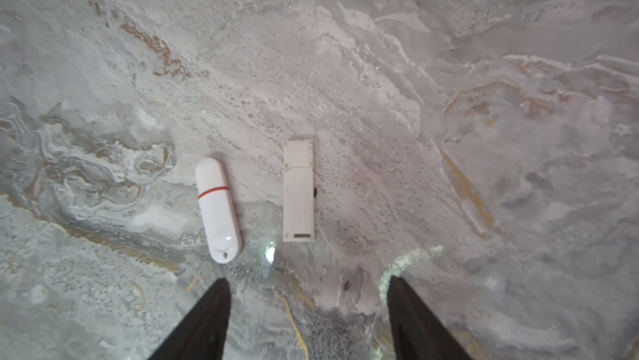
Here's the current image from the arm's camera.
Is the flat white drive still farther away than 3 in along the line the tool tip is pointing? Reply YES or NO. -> NO
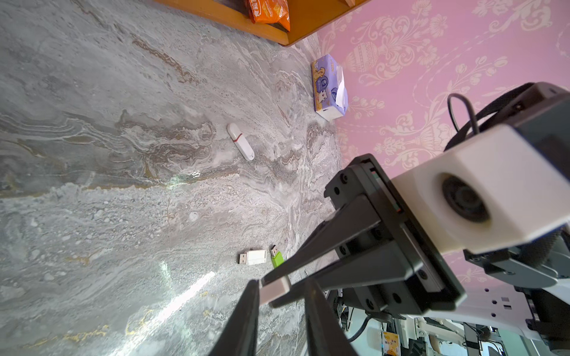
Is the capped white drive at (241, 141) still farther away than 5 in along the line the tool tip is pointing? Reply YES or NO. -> YES
